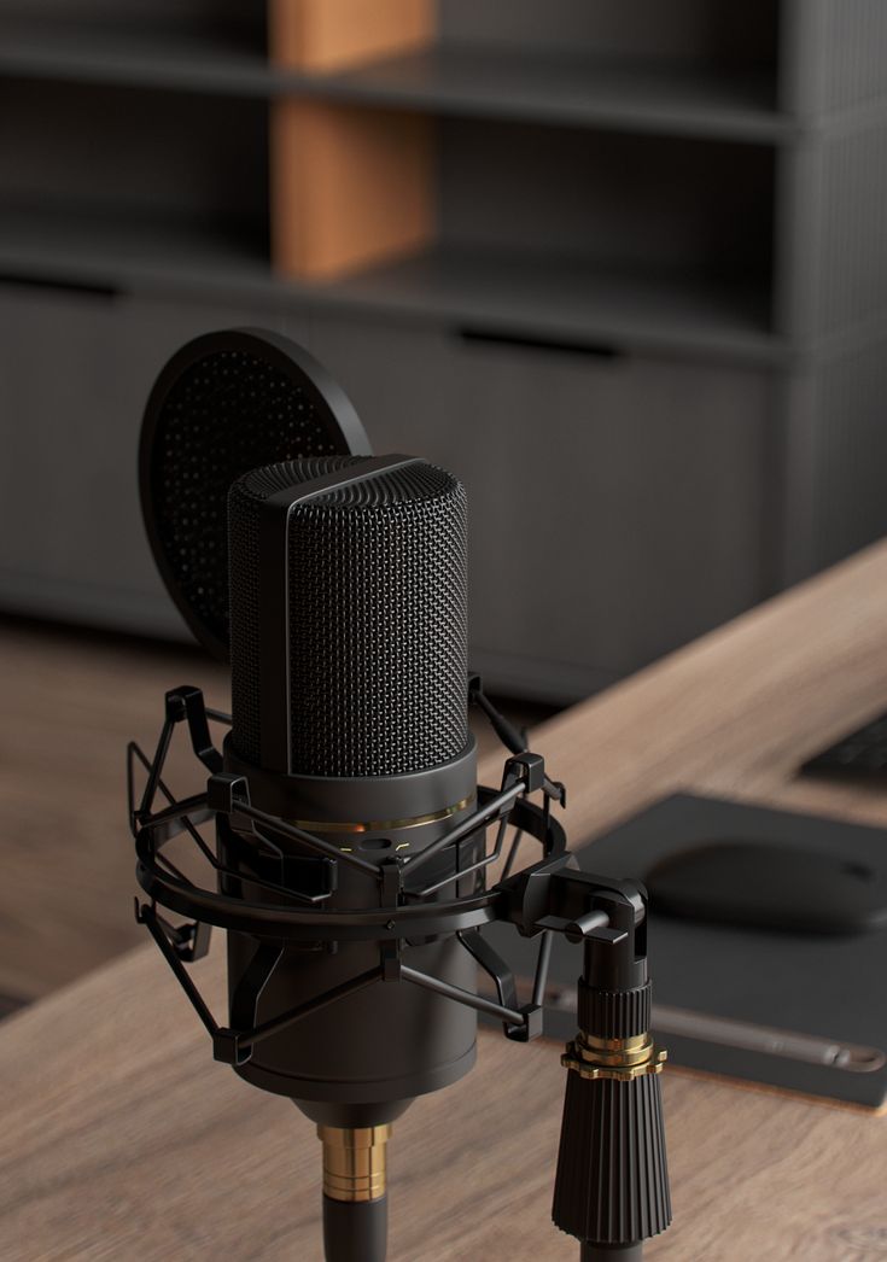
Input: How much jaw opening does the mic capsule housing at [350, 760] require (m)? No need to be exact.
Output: 0.05 meters
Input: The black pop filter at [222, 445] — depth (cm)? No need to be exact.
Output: 83 centimeters
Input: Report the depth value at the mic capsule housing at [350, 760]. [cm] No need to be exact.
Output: 69 centimeters
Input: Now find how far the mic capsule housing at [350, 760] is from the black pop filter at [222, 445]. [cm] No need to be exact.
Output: 17 centimeters
